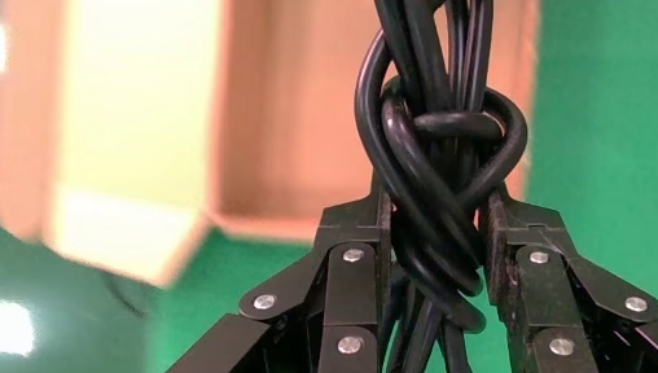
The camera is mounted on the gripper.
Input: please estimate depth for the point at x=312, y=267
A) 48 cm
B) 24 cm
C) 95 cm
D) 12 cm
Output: D) 12 cm
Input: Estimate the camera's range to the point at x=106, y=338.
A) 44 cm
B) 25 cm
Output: A) 44 cm
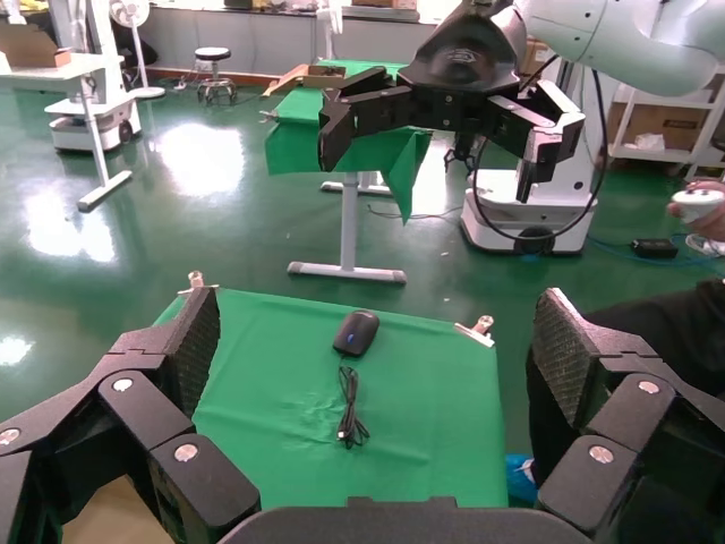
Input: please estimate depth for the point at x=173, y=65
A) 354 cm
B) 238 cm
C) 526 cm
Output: C) 526 cm
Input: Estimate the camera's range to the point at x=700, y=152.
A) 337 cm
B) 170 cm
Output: A) 337 cm
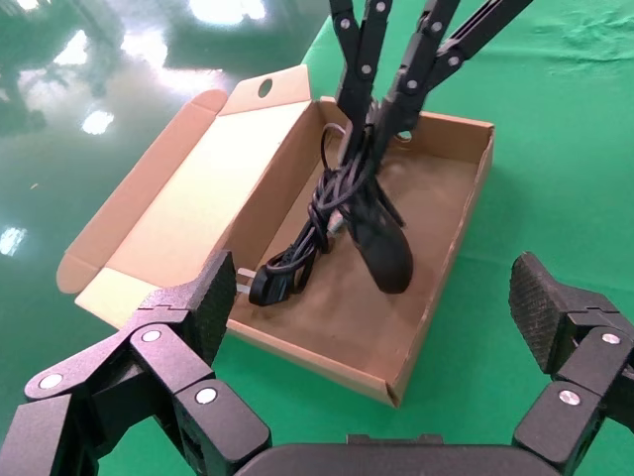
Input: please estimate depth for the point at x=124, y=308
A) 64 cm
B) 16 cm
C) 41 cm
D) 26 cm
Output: C) 41 cm
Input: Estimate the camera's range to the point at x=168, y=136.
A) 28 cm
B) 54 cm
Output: B) 54 cm
